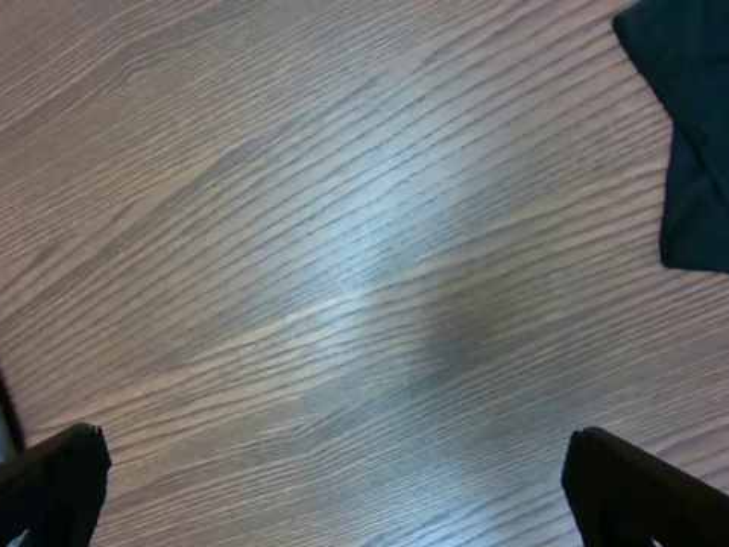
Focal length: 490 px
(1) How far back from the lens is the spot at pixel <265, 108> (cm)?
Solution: 33.1 cm
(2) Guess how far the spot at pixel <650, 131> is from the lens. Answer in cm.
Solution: 30.9 cm
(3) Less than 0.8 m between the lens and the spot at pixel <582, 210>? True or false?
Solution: true
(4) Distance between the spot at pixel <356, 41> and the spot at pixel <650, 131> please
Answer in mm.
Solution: 192 mm
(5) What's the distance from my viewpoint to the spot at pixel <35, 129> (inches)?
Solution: 13.7 in
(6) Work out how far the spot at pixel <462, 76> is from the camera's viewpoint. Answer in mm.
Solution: 318 mm
